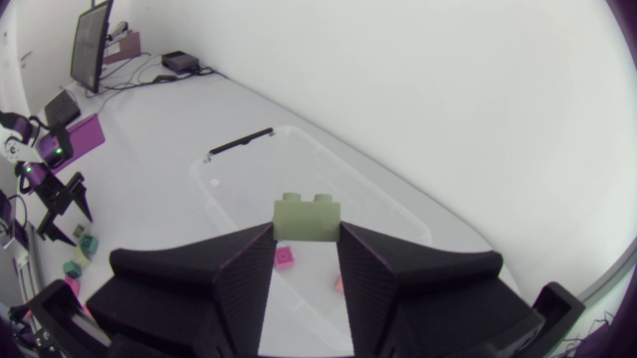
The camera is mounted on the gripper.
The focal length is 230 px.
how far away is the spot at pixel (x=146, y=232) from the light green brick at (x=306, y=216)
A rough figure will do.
~16 in
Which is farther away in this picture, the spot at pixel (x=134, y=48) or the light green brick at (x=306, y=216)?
The spot at pixel (x=134, y=48)
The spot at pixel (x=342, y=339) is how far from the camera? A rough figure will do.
~6 in
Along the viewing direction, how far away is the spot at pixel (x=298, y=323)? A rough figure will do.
~12 in
